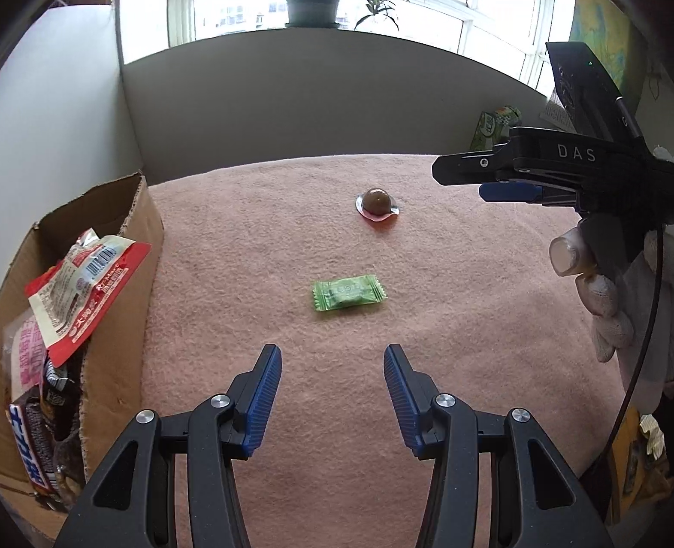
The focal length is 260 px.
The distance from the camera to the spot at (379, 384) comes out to 13.9 centimeters.
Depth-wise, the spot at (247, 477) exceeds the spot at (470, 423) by 3.8 centimeters.
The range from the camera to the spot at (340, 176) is 27.5 centimeters.
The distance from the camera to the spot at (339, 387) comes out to 13.6 centimeters.
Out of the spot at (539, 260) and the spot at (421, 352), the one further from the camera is the spot at (539, 260).
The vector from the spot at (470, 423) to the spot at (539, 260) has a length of 24.8 centimeters.
